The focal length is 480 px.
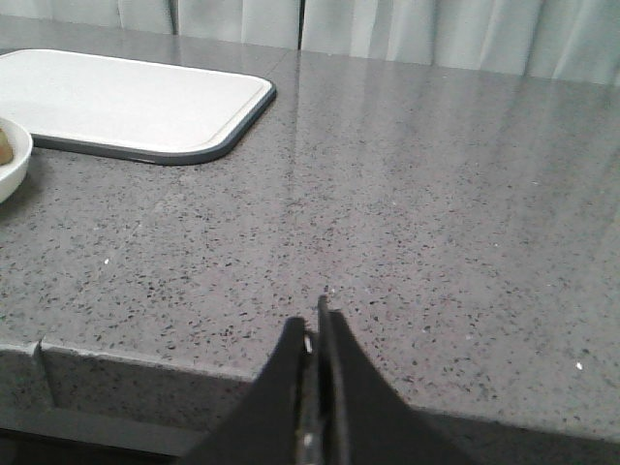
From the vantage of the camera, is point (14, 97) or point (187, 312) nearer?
point (187, 312)

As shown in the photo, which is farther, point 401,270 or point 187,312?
point 401,270

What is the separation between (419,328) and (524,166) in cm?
24.0

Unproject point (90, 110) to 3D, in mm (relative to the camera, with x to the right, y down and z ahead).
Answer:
(-184, -94, 409)

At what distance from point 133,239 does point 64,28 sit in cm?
60.1

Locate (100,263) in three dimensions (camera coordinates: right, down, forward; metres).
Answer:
(-0.103, 0.021, 0.239)

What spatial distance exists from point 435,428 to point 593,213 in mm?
226

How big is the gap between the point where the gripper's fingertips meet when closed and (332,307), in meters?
0.111

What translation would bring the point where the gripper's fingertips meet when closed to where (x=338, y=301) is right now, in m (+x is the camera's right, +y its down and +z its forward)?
(0.012, 0.007, 0.114)

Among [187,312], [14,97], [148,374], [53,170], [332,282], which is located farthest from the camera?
[14,97]

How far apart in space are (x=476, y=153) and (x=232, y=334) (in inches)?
11.63

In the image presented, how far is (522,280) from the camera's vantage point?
0.847ft

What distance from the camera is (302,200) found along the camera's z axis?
0.315 metres

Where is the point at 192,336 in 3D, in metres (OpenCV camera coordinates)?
(-0.049, 0.049, 0.203)

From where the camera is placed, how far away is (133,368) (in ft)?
0.625

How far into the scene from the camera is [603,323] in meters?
0.233

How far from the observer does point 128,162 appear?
1.127ft

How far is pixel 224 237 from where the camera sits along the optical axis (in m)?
0.269

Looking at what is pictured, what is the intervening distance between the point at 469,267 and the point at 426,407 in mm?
103

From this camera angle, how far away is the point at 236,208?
0.298 metres

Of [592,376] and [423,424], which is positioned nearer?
[423,424]

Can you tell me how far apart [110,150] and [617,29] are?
67.1cm

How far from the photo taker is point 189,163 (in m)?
0.345

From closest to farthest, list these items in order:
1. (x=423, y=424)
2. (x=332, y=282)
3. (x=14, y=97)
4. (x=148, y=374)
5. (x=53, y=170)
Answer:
1. (x=423, y=424)
2. (x=148, y=374)
3. (x=332, y=282)
4. (x=53, y=170)
5. (x=14, y=97)

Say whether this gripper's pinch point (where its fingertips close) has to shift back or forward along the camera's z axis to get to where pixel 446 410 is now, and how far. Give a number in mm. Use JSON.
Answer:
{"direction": "forward", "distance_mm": 66}

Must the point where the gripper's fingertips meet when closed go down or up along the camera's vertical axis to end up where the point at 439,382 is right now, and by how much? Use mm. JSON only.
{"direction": "down", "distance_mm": 33}

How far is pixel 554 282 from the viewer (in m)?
0.259
